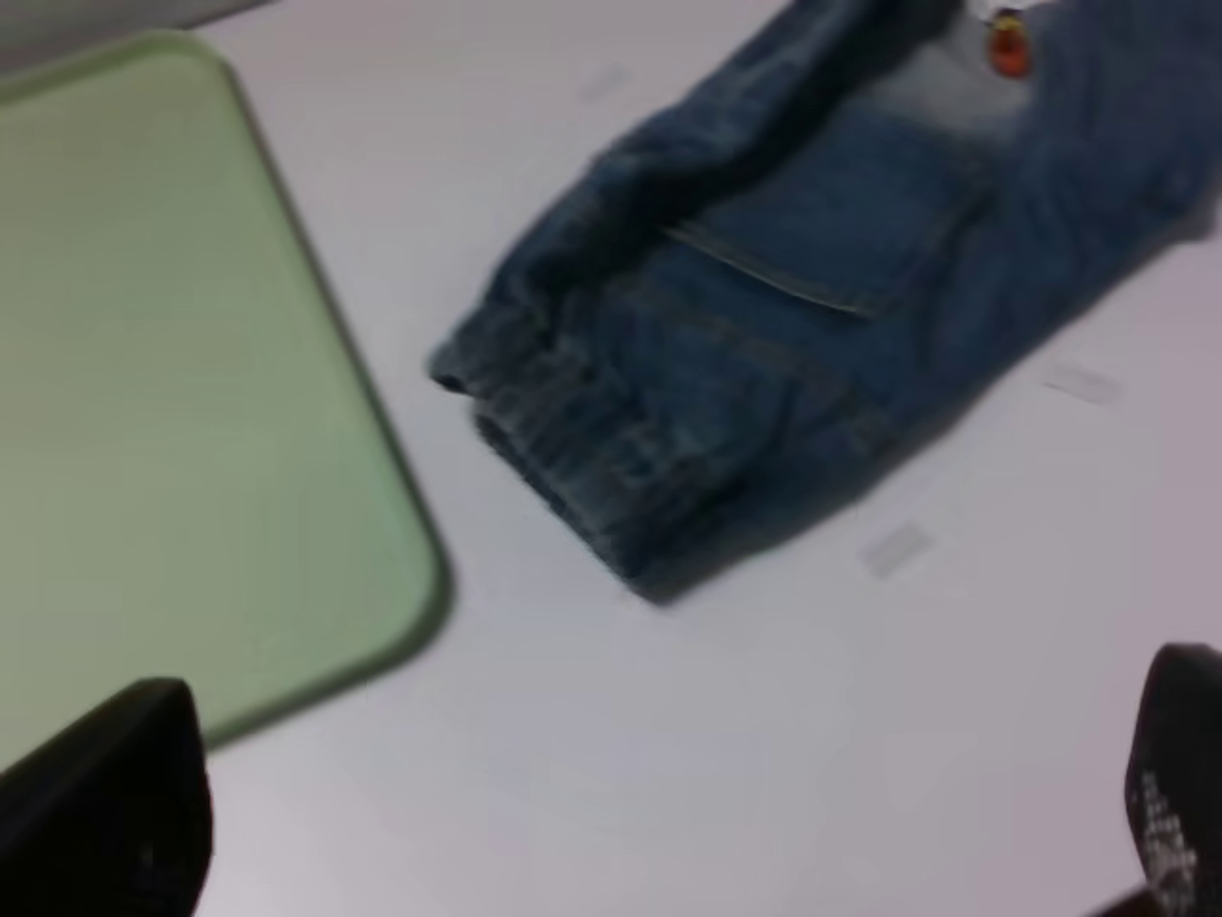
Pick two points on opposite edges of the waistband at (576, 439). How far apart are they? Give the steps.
True size: about 5.4 cm
Endpoints: (533, 483), (630, 386)
Size in the image = sqrt((630 - 533)^2 + (483 - 386)^2) = 137 px
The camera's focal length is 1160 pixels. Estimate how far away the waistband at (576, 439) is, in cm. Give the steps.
Distance from the camera = focal length * true size / size in the image = 1160 * 5.4 / 137 = 45.7 cm
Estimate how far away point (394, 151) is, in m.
0.565
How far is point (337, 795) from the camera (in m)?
0.413
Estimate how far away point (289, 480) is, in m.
0.477
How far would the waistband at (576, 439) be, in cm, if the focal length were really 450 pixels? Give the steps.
Distance from the camera = focal length * true size / size in the image = 450 * 5.4 / 137 = 17.7 cm
